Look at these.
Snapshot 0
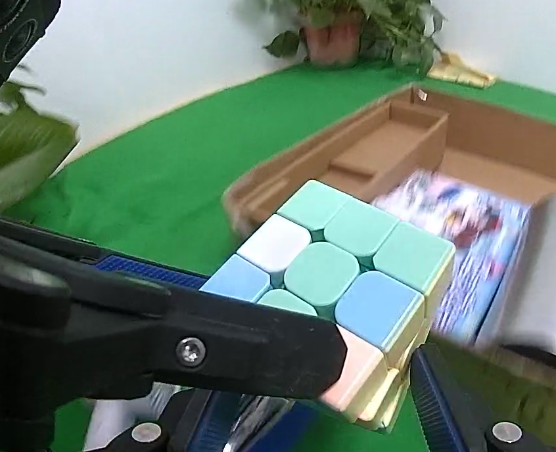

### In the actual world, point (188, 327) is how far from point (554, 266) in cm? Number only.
22.7

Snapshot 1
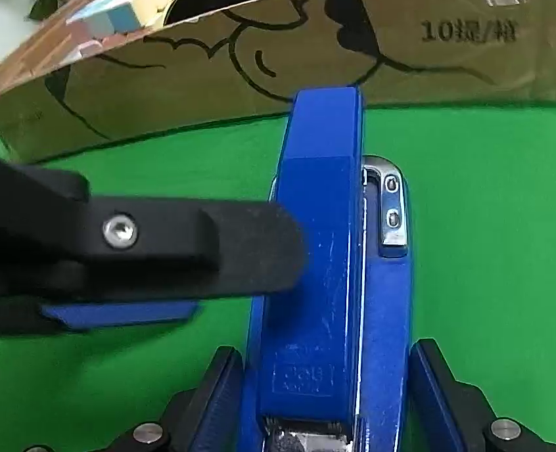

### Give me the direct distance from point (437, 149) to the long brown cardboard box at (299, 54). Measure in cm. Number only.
8.6

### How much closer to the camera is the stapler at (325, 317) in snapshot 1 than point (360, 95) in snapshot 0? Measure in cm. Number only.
64.1

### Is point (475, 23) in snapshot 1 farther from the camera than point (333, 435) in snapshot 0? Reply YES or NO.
NO

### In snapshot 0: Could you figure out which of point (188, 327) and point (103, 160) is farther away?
point (103, 160)

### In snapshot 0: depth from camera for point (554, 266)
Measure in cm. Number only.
20.4

